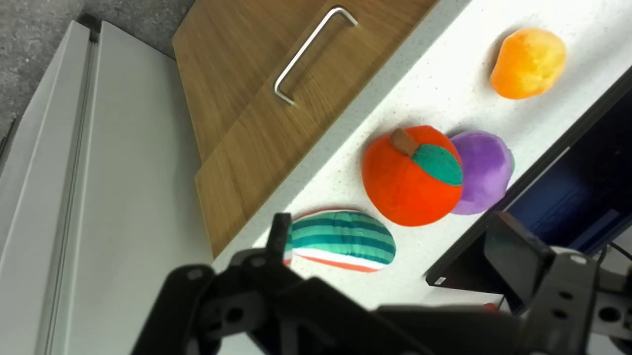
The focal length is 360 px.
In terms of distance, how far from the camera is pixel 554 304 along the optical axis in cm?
8.8

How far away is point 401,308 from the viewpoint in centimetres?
9.8

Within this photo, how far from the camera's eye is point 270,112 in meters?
0.418

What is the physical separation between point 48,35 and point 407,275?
1013mm

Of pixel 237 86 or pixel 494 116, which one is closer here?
pixel 494 116

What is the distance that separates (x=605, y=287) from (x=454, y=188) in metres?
0.153

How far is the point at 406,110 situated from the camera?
29.9 centimetres

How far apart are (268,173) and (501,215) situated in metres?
0.264

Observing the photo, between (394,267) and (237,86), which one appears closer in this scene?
(394,267)

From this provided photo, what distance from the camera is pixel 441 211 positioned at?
10.48 inches

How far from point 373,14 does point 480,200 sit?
20.1 cm

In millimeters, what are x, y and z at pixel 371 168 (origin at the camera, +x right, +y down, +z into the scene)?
(42, -8, 281)

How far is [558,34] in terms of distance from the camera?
1.006 feet

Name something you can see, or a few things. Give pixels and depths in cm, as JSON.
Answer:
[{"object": "bar handle", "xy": [303, 49], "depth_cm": 36.6}, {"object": "white countertop", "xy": [450, 83], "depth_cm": 29.7}]

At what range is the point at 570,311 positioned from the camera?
86 mm

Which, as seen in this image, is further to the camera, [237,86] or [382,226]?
[237,86]

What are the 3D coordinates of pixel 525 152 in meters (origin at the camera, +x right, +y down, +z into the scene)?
(0.225, -0.028, 0.392)

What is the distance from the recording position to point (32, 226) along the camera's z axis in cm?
40.4
